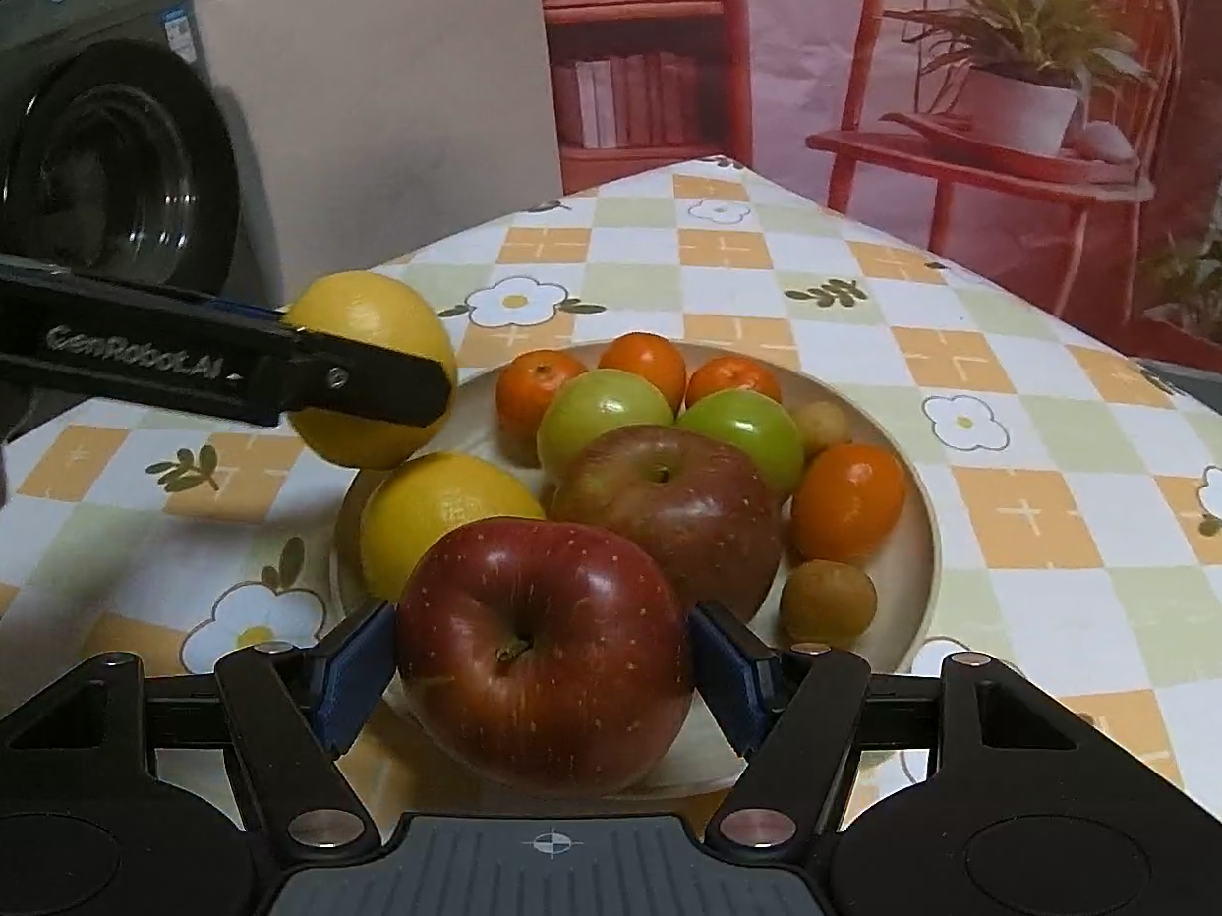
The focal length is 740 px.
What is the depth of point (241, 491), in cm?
29.4
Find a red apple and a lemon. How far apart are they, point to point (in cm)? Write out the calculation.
Red apple: pixel (541, 639), depth ≈ 12.3 cm
Lemon: pixel (437, 492), depth ≈ 20.3 cm
Offset across the image ≈ 3.5 cm
Depth offset = 20.3 − 12.3 = 8.0 cm
Total distance = √(offset across the image² + depth offset²) = √(3.5² + 8.0²) = 8.7 cm
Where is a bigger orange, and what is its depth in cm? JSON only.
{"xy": [847, 506], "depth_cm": 21.4}
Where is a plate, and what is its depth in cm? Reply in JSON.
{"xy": [700, 763], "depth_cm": 15.6}
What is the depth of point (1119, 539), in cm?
22.2
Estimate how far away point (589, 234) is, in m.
0.453
